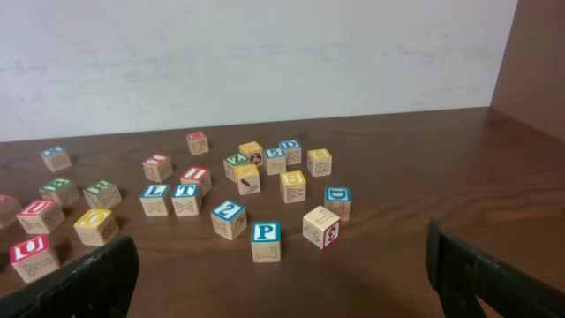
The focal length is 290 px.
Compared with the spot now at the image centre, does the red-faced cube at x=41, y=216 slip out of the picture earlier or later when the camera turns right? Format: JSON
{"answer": "earlier"}
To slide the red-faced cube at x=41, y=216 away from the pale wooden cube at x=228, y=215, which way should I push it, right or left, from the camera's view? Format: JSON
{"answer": "left"}
